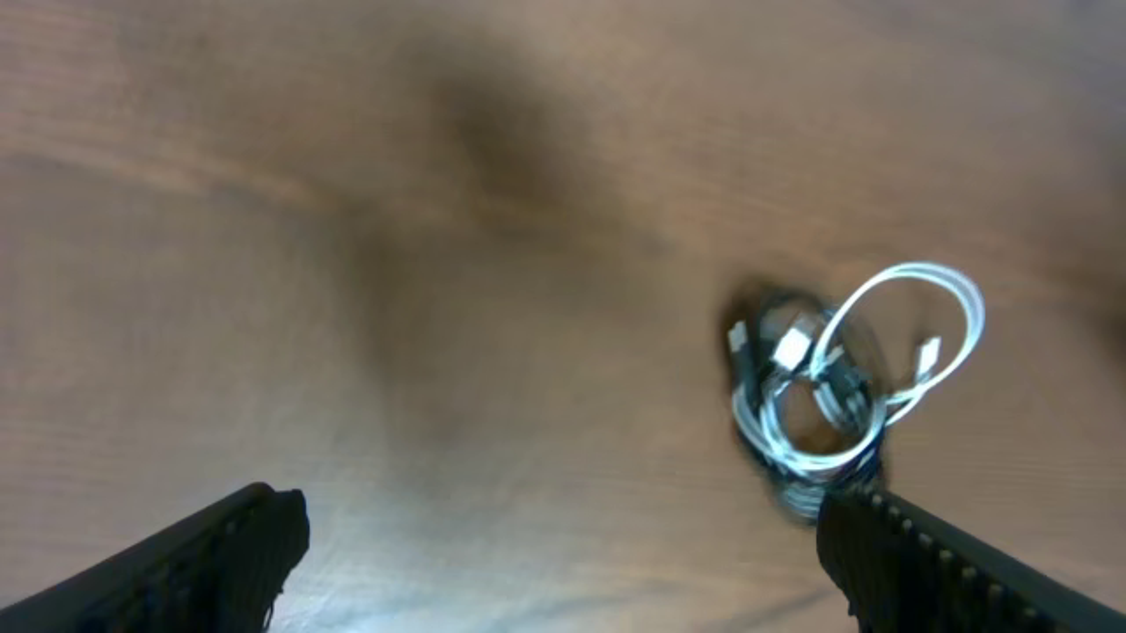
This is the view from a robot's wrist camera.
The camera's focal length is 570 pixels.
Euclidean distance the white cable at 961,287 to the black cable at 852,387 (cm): 13.6
